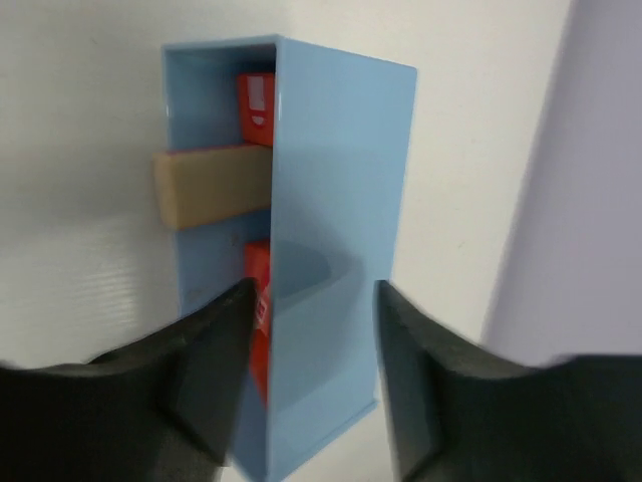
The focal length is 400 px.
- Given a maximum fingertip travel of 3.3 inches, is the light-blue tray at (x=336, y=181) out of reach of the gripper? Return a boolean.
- False
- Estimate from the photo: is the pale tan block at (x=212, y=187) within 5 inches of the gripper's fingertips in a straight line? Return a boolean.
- True
